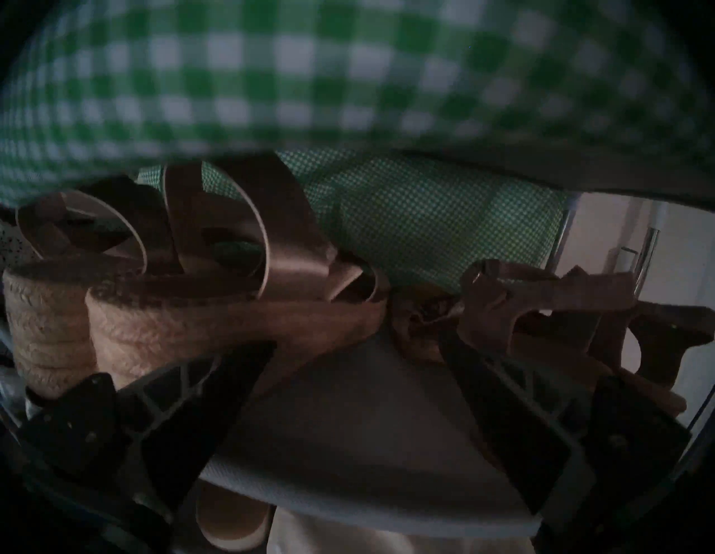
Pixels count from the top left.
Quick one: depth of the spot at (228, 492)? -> It's roughly 194 millimeters from the lens.
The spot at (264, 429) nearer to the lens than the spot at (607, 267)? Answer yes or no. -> Yes.
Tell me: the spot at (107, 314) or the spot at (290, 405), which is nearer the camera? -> The spot at (107, 314) is the nearer one.
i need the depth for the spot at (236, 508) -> Somewhere near 185 millimeters.
